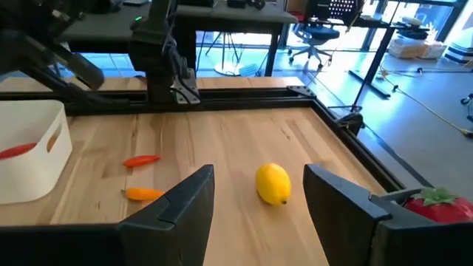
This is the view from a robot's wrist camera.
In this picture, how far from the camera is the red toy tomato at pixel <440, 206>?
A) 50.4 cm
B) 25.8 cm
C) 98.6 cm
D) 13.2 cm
B
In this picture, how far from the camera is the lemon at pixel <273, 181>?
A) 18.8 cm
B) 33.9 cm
B
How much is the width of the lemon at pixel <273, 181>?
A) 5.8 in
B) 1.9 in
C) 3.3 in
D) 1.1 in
B
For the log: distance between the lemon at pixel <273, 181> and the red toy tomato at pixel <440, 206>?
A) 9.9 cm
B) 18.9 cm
B
